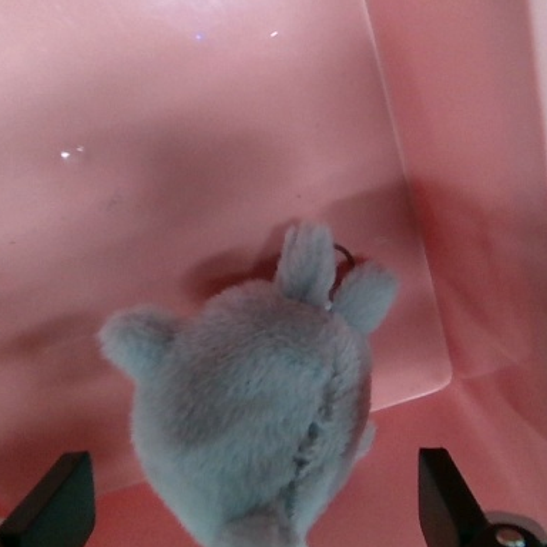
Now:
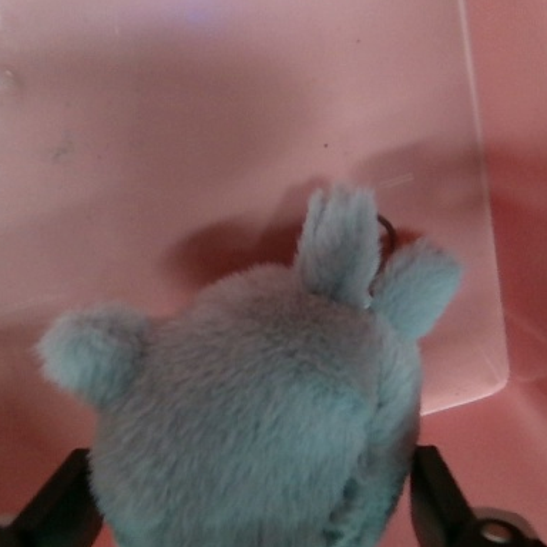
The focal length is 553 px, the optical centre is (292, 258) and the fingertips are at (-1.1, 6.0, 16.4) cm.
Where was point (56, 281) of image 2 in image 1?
[103, 295]
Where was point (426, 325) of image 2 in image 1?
[373, 323]
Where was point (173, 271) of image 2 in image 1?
[189, 286]
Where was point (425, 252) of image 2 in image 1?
[370, 270]
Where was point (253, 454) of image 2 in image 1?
[245, 402]
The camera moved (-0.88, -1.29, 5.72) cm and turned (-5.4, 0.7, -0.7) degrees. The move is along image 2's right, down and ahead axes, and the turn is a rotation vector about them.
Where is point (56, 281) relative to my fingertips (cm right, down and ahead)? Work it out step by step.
In image 1: (103, 295)
Lens distortion: small
Without the rotation = (103, 295) rotated by (5.4, -0.7, 0.7) degrees = (96, 241)
Parallax in x = 96 - 56 = 40 px
Pixels from centre = 96 - 292 = -196 px
Depth = (focal length * move right - pixels from centre * move ahead) / parallax = (553 * (-0.88) - (-196) * 5.72) / 40 = (-486.64 - (-1121.12)) / 40 = 634.48 / 40 = 15.9 cm
Right of the camera = (x - centre x) * depth / focal length = (56 - 292) * 15.9 / 553 = -6.8 cm
Down from the camera = (y - centre y) * depth / focal length = (281 - 258) * 15.9 / 553 = 0.7 cm
Offset = (right, down, depth) - fingertips = (-6.8, 0.7, 15.9) - (-1.1, 6.0, 16.4) = (-5.7, -5.3, -0.5) cm
Between the fingers? no
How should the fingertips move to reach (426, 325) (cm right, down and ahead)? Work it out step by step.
In image 1: (373, 323)
Lens distortion: small
Without the rotation = (373, 323) rotated by (5.4, -0.7, 0.7) degrees = (365, 271)
Parallax in x = 365 - 426 = -61 px
Pixels from centre = 365 - 292 = 73 px
Depth = (focal length * move right - pixels from centre * move ahead) / parallax = (553 * (-0.88) - 73 * 5.72) / (-61) = (-486.64 - 417.56) / (-61) = -904.2 / (-61) = 14.8 cm
Right of the camera = (x - centre x) * depth / focal length = (426 - 292) * 14.8 / 553 = 3.6 cm
Down from the camera = (y - centre y) * depth / focal length = (325 - 258) * 14.8 / 553 = 1.8 cm
Offset = (right, down, depth) - fingertips = (3.6, 1.8, 14.8) - (-1.1, 6.0, 16.4) = (4.7, -4.2, -1.6) cm
Between the fingers? no
